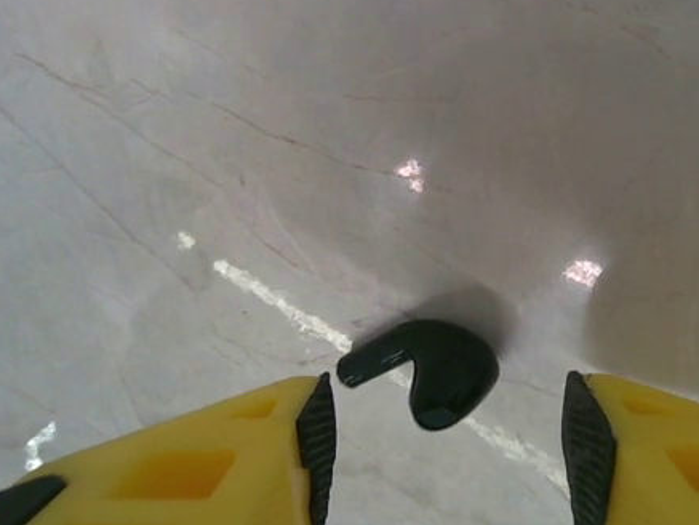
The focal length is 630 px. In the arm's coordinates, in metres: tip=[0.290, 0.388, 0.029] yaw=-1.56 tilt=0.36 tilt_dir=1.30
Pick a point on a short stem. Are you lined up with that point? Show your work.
Short stem: at (426, 368)
Going straight down, the gripper lands at: (461, 379)
Error right in the picture ≈ -0.006 m
Error up in the picture ≈ 0.001 m
Picture right, in the arm's axes = (cos(yaw), sin(yaw)) = (cos(-1.56), sin(-1.56)) = (0.011, -1.000)
Picture up, in the arm's axes = (-sin(yaw), cos(yaw)) = (1.000, 0.011)
Move = error right · picture right + error up · picture up = -0.006 · (0.011, -1.000) + 0.001 · (1.000, 0.011) = (0.001, 0.006) m
Target = tip + move = (0.290, 0.388) + (0.001, 0.006) = (0.291, 0.394) m
Distance to move = √(0.001² + 0.006²) = 0.006 m
Lined up (within 0.02 m)? 0.006 < 0.02, so yes
